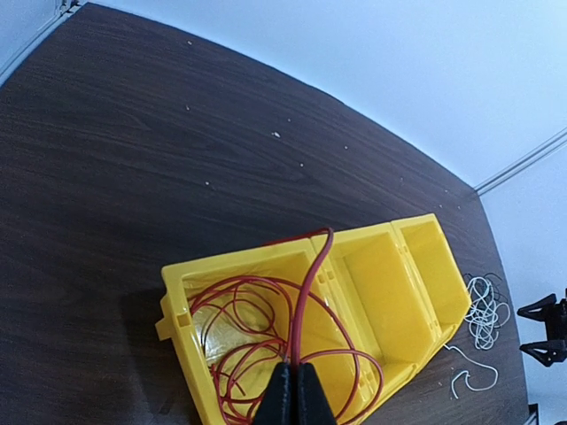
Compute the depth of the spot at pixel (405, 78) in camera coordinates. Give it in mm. 531 millimetres
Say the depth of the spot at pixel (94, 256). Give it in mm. 209 millimetres
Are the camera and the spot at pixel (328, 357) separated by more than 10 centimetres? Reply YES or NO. YES
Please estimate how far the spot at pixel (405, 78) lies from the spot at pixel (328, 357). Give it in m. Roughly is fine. 0.55 metres
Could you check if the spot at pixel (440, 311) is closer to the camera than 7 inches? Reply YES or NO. NO
